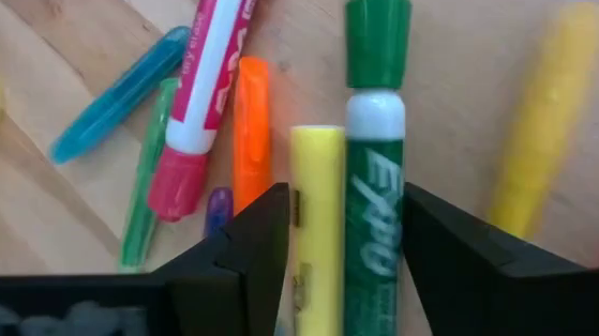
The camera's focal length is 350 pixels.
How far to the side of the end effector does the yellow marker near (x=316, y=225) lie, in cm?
1.1 cm to the left
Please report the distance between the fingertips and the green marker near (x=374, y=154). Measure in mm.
Around 26 mm
